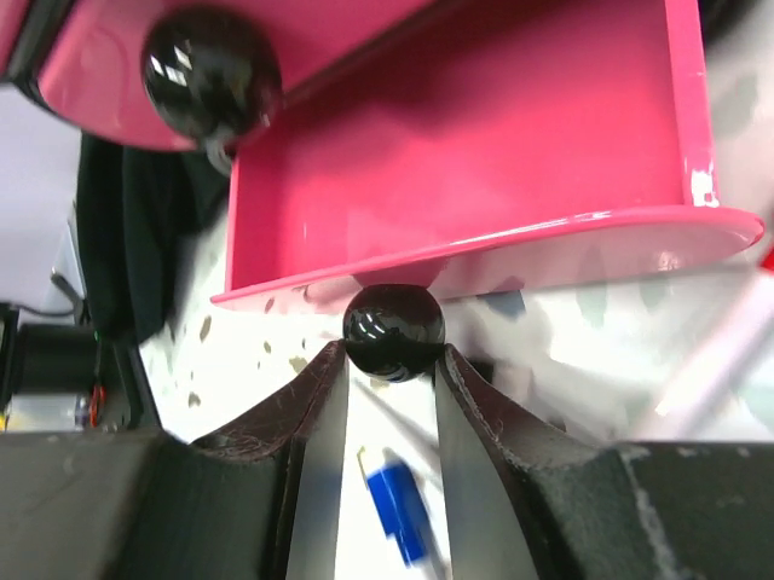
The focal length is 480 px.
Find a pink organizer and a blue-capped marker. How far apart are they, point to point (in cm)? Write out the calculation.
Pink organizer: at (514, 145), depth ≈ 14.5 cm
Blue-capped marker: at (388, 476), depth ≈ 16.9 cm
Difference across the image ≈ 11.7 cm
Depth difference = 16.9 - 14.5 = 2.4 cm
Distance = sqrt(difference across the image^2 + depth difference^2) = sqrt(11.7^2 + 2.4^2) = 11.9 cm
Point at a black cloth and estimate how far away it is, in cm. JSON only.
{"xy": [140, 199], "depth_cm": 27.5}
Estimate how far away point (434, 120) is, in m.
0.167
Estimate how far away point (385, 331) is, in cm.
12.9
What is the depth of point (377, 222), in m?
0.181
